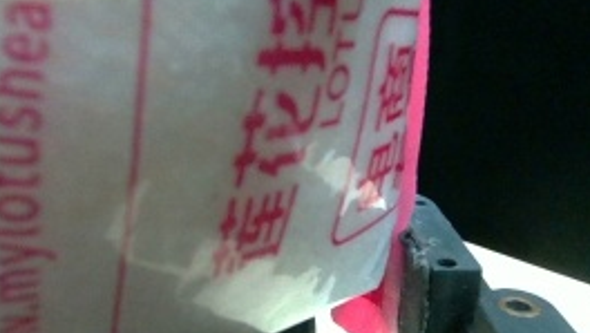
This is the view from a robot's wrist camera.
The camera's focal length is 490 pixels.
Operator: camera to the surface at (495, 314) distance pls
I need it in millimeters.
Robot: 69 millimetres
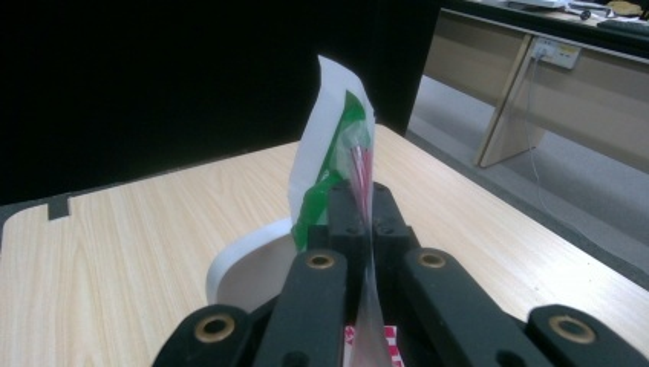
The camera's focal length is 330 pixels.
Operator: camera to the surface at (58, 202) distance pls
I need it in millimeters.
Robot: 416 millimetres
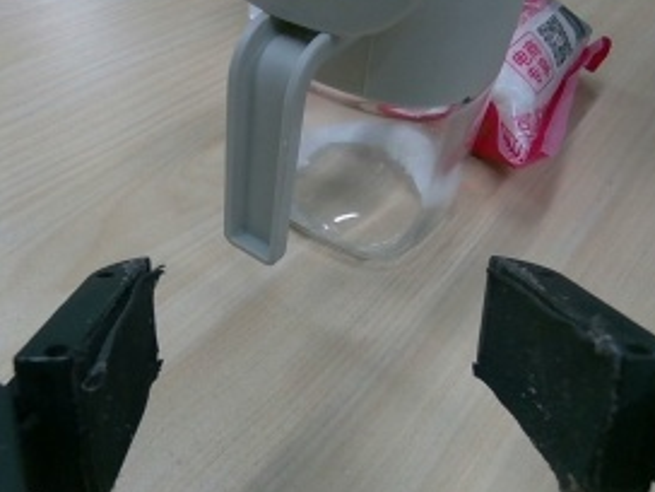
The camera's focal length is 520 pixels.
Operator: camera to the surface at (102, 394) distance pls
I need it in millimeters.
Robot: 69 millimetres
